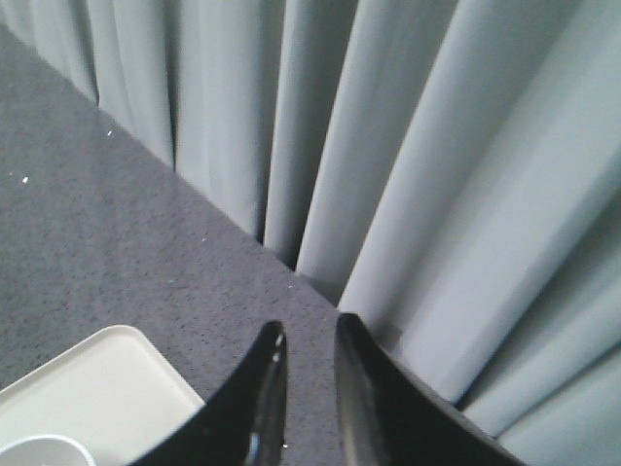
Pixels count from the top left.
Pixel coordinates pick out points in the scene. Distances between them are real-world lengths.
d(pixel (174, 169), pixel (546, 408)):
0.60 m.
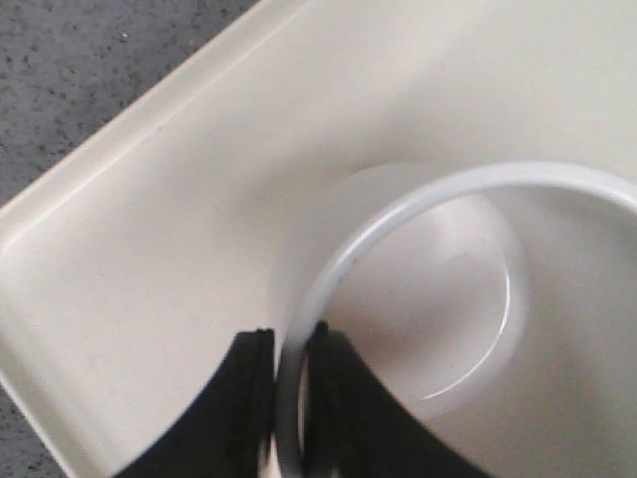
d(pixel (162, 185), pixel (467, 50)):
0.13 m.
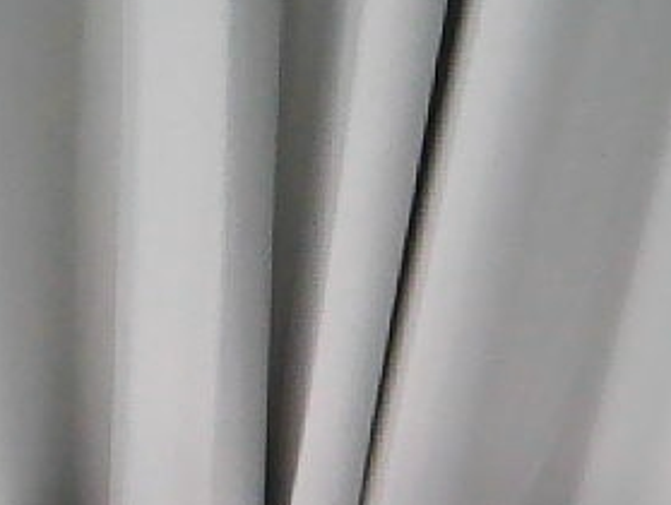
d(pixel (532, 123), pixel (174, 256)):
0.19 m.
